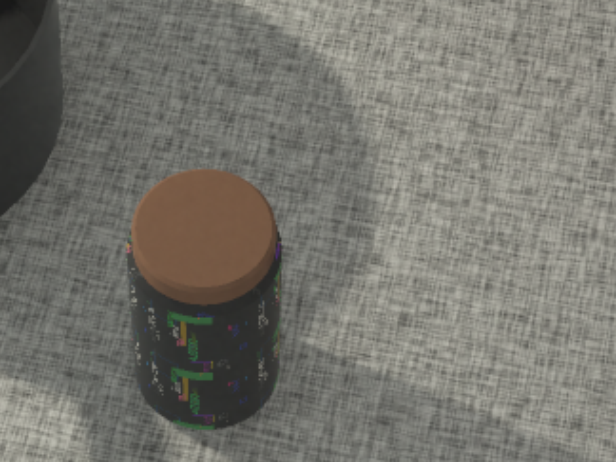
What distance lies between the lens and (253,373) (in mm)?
1332

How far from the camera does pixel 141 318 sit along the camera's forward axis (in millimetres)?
1298

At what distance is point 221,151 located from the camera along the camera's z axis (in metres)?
1.458

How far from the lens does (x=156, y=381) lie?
1338mm

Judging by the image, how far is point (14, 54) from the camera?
1483mm

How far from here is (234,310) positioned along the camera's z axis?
1267 millimetres

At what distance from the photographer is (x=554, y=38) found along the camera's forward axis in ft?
4.920

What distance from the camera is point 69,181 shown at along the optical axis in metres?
1.446
